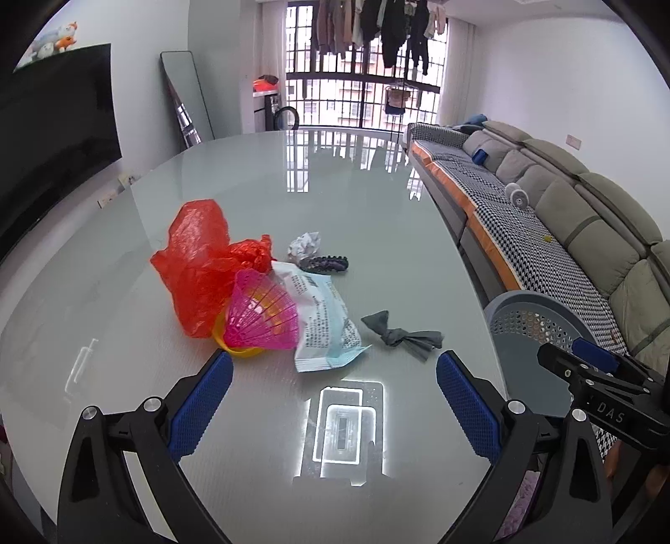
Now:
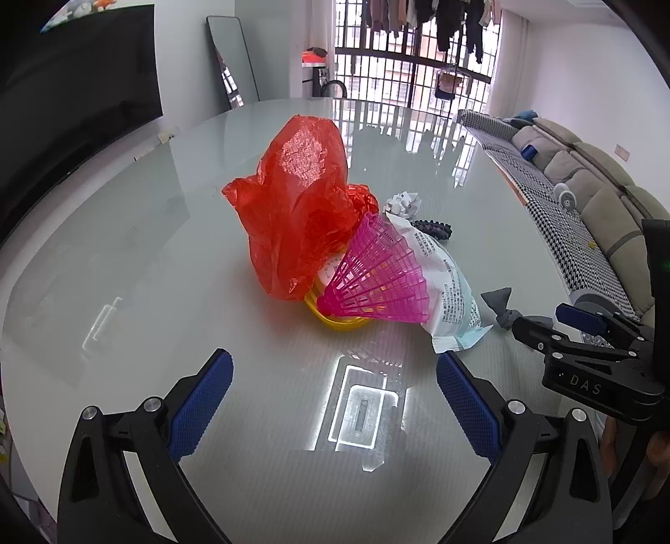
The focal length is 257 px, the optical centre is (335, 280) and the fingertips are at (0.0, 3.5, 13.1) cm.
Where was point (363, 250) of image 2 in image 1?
[249, 296]
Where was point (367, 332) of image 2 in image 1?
[265, 357]
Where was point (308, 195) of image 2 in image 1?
[193, 265]
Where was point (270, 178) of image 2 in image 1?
[174, 252]
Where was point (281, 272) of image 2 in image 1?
[184, 319]
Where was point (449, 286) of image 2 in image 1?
[313, 318]
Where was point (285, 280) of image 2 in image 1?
[189, 325]
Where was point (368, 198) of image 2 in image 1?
[259, 250]
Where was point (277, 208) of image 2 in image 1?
[178, 274]
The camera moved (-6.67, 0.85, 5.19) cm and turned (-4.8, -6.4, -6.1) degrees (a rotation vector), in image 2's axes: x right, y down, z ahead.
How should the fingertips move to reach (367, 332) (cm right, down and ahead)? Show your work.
Match in image 1: (265, 357)
Lens distortion: too large to triangulate
Depth ~ 17.8 cm
Right of the camera = (x - centre x) * depth / focal length = (367 - 335) * 17.8 / 257 = 2.2 cm
Down from the camera = (y - centre y) * depth / focal length = (332 - 280) * 17.8 / 257 = 3.6 cm
Offset = (right, down, depth) - fingertips = (2.2, 3.6, 17.8) - (0.0, 3.5, 13.1) = (2.2, 0.1, 4.7) cm
Is that point where the fingertips would close? no
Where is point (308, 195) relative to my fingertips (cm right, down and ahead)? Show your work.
Match in image 1: (193, 265)
Lens distortion: too large to triangulate
Depth ~ 11.3 cm
Right of the camera ~ -1.2 cm
Down from the camera ~ -3.9 cm
Offset = (right, down, depth) - fingertips = (-1.2, -3.9, 11.3) - (0.0, 3.5, 13.1) = (-1.2, -7.4, -1.8) cm
Is that point where the fingertips would close? no
